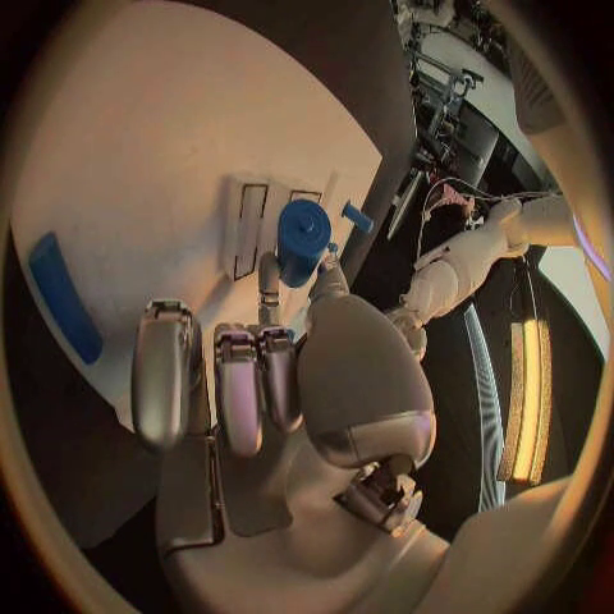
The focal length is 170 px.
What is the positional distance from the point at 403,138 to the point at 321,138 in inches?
13.09

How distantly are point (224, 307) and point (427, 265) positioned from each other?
1.275ft

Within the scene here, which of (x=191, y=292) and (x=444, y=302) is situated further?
(x=444, y=302)

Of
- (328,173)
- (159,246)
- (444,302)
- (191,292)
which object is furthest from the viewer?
(444,302)

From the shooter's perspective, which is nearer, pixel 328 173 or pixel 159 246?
pixel 159 246

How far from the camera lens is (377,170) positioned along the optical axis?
10.08 inches

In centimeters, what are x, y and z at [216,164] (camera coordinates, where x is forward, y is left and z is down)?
(7.3, 4.5, -6.0)

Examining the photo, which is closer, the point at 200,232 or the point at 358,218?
the point at 200,232

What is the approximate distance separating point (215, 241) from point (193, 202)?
2.7 centimetres

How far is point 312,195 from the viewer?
0.401 ft

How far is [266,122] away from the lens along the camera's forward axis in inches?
3.06

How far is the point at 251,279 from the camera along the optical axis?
151 mm

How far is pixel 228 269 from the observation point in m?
0.115

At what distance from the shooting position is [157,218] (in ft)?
0.203

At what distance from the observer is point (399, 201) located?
127.8 cm

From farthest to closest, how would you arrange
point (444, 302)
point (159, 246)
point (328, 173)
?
point (444, 302) → point (328, 173) → point (159, 246)

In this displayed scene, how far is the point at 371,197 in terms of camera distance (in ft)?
1.003

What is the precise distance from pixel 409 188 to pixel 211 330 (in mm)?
1708

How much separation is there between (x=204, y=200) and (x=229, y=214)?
1.8cm

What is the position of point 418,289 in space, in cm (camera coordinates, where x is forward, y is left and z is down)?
(29.8, -23.6, -2.6)

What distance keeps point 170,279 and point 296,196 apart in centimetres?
9.3

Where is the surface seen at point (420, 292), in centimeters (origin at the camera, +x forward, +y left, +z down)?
(29.5, -23.7, -2.2)

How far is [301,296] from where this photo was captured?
0.273 meters
